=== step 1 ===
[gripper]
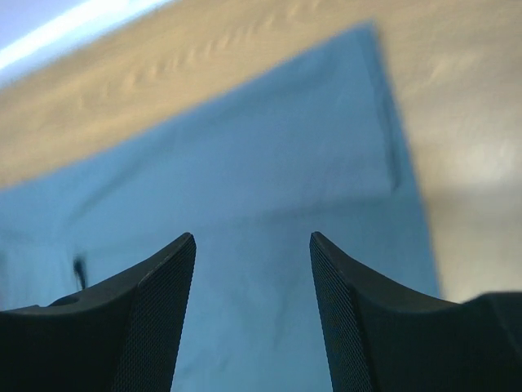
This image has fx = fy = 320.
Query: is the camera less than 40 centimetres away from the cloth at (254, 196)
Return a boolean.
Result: true
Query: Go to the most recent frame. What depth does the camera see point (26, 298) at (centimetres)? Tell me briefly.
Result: Point (26, 298) appears at a camera distance of 46.5 centimetres.
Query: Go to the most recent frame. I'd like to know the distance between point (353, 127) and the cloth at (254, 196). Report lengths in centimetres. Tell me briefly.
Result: The Euclidean distance from point (353, 127) to the cloth at (254, 196) measures 10.3 centimetres.
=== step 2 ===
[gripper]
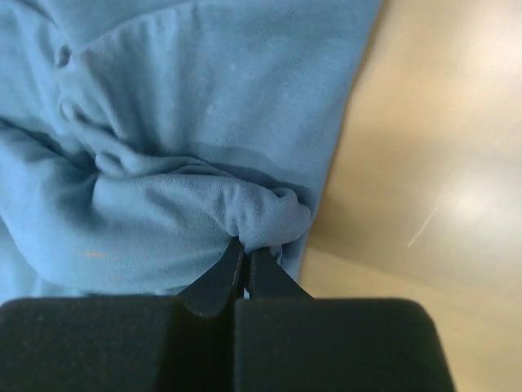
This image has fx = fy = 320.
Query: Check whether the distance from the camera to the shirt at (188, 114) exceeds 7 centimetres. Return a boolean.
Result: true
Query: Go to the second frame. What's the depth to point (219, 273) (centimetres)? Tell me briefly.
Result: From where the picture was taken, point (219, 273) is about 9.7 centimetres away.
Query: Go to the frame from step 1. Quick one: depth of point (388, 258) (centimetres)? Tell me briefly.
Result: From the lens, point (388, 258) is about 24.2 centimetres away.
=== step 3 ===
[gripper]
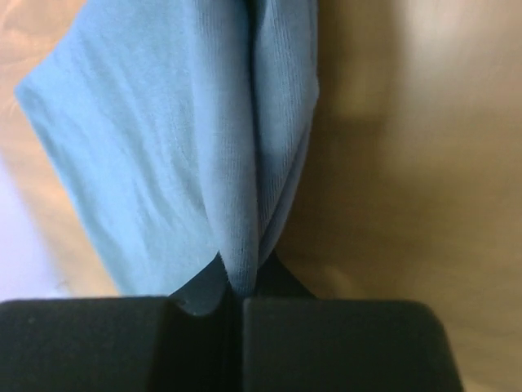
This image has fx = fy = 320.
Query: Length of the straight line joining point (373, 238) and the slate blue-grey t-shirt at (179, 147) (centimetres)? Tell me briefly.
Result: The distance separating point (373, 238) and the slate blue-grey t-shirt at (179, 147) is roughly 10.3 centimetres.
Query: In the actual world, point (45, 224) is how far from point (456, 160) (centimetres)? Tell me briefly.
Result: A straight line from point (45, 224) to point (456, 160) would be 54.3 centimetres long.
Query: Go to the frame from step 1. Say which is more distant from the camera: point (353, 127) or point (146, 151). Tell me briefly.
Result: Of point (353, 127) and point (146, 151), the one sitting further away is point (146, 151).
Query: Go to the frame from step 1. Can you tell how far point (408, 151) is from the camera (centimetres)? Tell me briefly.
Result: From where the picture was taken, point (408, 151) is about 23.0 centimetres away.
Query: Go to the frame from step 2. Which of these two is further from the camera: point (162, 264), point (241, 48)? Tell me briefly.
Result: Measured from the camera, the farther of point (162, 264) and point (241, 48) is point (162, 264).
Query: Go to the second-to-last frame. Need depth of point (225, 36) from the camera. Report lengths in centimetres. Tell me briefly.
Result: The distance from the camera to point (225, 36) is 11.6 centimetres.
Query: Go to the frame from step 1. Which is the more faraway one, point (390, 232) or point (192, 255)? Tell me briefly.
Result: Of the pair point (390, 232) and point (192, 255), the one farther out is point (390, 232).
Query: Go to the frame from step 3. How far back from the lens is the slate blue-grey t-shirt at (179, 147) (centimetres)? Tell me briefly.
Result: The slate blue-grey t-shirt at (179, 147) has a depth from the camera of 16.5 centimetres.
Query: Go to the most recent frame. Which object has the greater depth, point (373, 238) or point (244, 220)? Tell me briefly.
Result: Of point (373, 238) and point (244, 220), the camera is farther from point (373, 238).
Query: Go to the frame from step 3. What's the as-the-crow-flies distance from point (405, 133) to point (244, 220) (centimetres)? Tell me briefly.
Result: The real-world distance between point (405, 133) and point (244, 220) is approximately 5.8 centimetres.
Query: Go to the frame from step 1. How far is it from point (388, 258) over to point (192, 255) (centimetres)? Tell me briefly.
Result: The direct distance between point (388, 258) and point (192, 255) works out to 16.0 centimetres.
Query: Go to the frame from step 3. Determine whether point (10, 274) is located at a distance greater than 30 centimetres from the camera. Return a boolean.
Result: true
